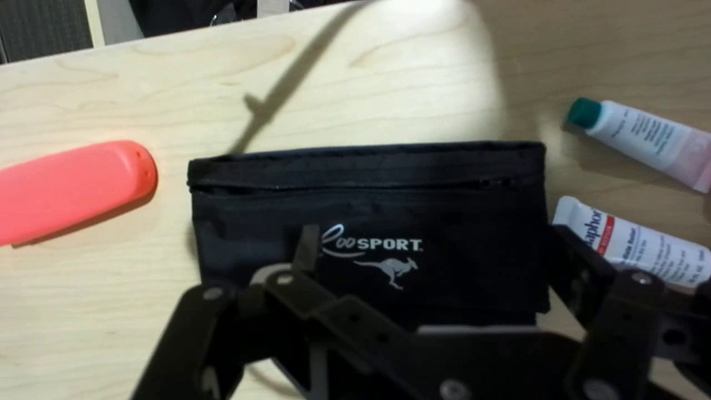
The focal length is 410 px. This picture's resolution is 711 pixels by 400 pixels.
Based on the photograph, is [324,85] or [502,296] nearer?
[502,296]

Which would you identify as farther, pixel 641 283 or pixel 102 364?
pixel 102 364

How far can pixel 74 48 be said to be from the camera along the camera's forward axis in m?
1.106

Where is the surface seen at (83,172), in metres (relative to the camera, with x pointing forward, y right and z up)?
(0.218, -0.147, 0.015)

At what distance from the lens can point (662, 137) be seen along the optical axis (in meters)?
0.168

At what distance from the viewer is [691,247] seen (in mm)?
171

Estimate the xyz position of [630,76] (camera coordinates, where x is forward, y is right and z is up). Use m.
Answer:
(0.175, 0.117, 0.053)

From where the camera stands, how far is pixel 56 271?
26.1 centimetres

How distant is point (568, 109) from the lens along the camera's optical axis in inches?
7.20

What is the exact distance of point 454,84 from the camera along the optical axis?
19.0 cm

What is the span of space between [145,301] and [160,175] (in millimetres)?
82

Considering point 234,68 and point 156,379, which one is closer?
point 156,379

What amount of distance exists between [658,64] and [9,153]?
1.141 ft

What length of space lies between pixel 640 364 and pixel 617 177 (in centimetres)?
13.3

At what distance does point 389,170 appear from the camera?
0.181 m

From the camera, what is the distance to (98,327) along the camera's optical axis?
0.265m
